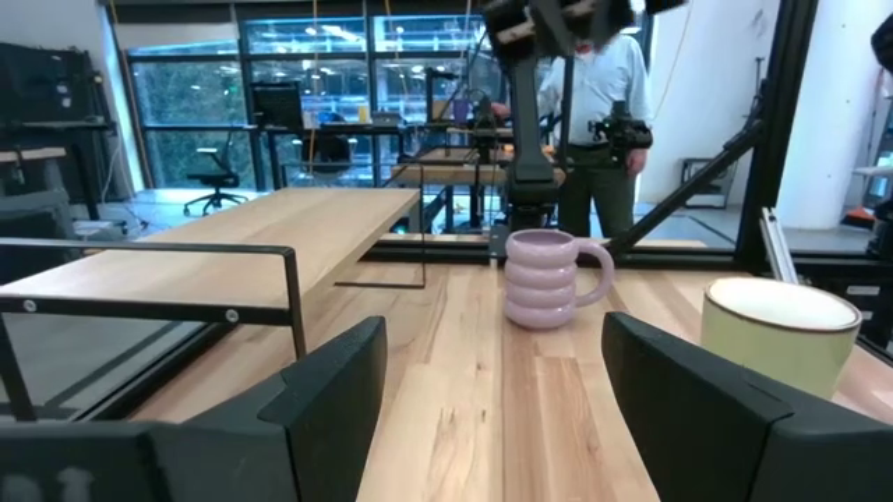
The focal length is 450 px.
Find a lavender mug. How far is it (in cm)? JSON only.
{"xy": [544, 300], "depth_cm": 53.0}
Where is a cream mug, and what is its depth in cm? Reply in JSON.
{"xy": [779, 326], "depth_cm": 29.7}
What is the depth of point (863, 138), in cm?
345.8
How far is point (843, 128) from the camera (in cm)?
347.8
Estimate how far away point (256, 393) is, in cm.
6.8
